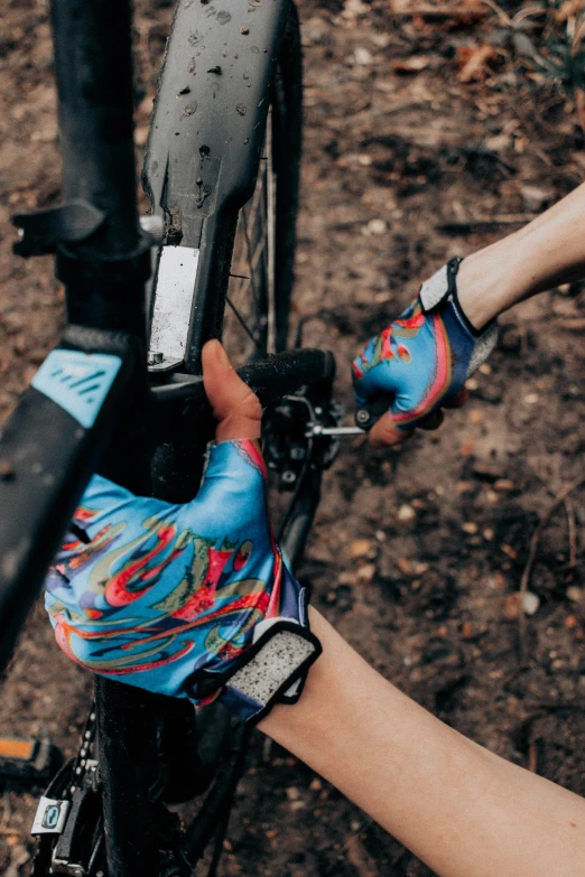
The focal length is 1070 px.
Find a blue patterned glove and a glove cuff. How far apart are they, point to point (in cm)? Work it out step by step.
Blue patterned glove: at (184, 591), depth ≈ 49.1 cm
Glove cuff: at (262, 672), depth ≈ 53.3 cm
Difference in the image plane ≈ 5.8 cm
Depth difference = 53.3 − 49.1 = 4.2 cm
Straight-line distance = √(difference in the image plane² + depth difference²) = √(5.8² + 4.2²) = 7.2 cm
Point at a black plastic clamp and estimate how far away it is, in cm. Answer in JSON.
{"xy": [55, 227], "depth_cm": 41.0}
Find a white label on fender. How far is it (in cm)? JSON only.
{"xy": [174, 300], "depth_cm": 60.3}
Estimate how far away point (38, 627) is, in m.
0.89
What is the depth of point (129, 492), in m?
0.48
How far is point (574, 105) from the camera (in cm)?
120.4
